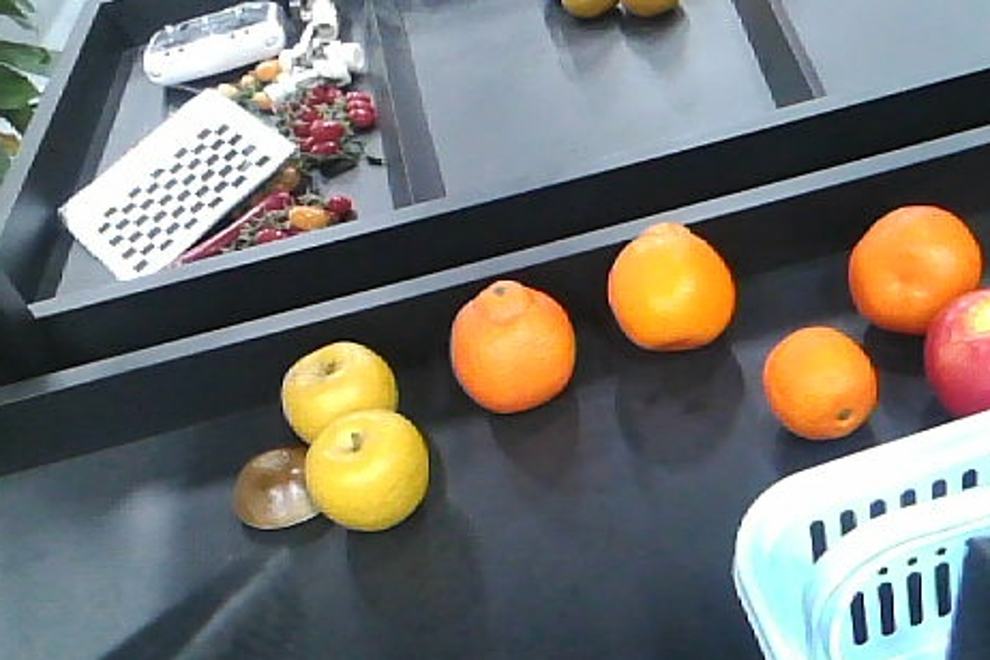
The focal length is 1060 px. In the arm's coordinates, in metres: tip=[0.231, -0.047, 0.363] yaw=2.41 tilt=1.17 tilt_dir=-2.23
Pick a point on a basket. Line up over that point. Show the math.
Basket: at (853, 545)
Where the gripper would land: below the image
Gap right in the image ≈ 0.047 m
Gap up in the image ≈ 0.145 m
Image right, in the arm's axes = (cos(yaw), sin(yaw)) = (cos(2.41), sin(2.41)) = (-0.744, 0.668)
Image up, in the arm's axes = (-sin(yaw), cos(yaw)) = (-0.668, -0.744)
Move = gap right × image right + gap up × image up = 0.047 × (-0.744, 0.668) + 0.145 × (-0.668, -0.744) = (-0.132, -0.076) m
New position = tip + move = (0.231, -0.047) + (-0.132, -0.076) = (0.099, -0.123) m
Length of the move = √((-0.132)² + (-0.076)²) = 0.152 m
Lined up before the move (within 0.02 m)? 0.152 ≥ 0.02, so no
